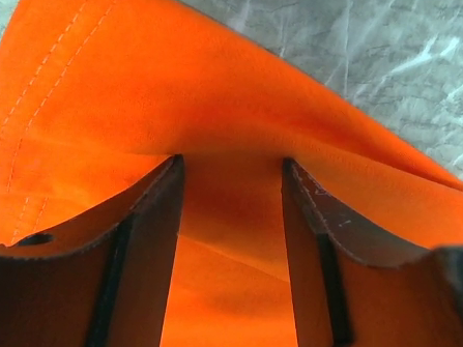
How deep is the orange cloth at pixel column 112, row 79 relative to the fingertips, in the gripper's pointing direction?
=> 1.5 cm
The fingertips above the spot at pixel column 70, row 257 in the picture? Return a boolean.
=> true
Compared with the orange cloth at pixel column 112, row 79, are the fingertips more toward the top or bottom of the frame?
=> bottom
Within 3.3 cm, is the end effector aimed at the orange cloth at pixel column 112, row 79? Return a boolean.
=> false
